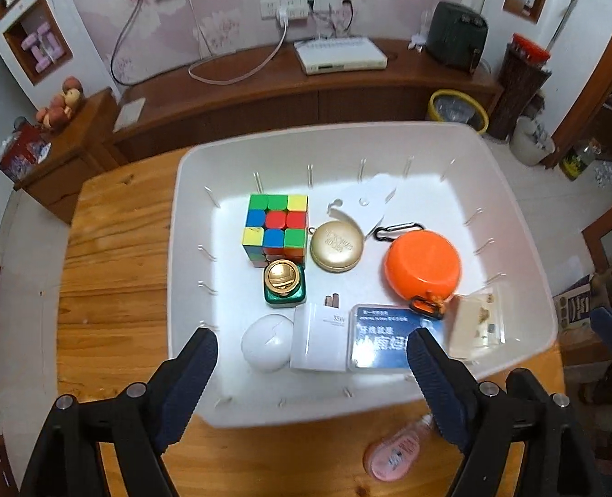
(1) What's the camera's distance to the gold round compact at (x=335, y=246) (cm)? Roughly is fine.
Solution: Approx. 27 centimeters.
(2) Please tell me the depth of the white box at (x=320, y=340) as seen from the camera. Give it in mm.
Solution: Approx. 222 millimeters.
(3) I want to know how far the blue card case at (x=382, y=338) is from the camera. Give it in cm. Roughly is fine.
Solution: Approx. 22 centimeters.
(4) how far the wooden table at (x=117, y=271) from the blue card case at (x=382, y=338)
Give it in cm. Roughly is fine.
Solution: Approx. 31 centimeters.
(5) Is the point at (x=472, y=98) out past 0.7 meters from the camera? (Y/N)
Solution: Y.
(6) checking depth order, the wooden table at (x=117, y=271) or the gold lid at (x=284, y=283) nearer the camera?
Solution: The gold lid.
